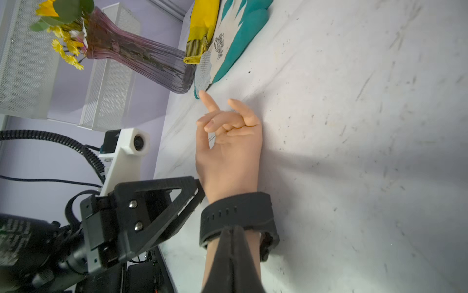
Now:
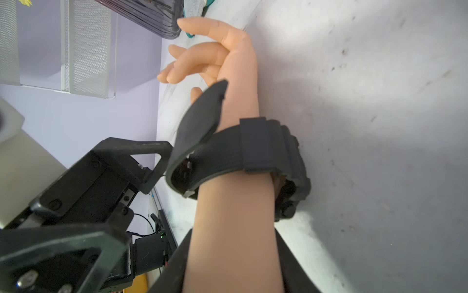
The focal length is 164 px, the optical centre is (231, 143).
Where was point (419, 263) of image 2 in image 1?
[312, 252]
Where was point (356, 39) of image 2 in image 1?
[288, 137]
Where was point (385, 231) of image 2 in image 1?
[300, 237]
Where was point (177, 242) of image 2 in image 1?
[168, 269]
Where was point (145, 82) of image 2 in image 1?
[152, 120]
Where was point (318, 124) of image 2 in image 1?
[273, 177]
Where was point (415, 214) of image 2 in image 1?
[310, 227]
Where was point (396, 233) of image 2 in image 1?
[304, 238]
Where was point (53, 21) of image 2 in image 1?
[85, 70]
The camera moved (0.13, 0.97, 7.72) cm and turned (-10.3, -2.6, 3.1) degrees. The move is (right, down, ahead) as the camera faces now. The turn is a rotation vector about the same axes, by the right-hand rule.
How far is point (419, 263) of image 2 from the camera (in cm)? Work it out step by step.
In image 1: (312, 252)
Lens distortion: small, but non-square pixels can throw off triangulation
Depth by eye ≈ 6.5 cm
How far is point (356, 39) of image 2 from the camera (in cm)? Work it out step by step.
In image 1: (288, 137)
Lens distortion: small, but non-square pixels can throw off triangulation
Depth by eye ≈ 8.2 cm
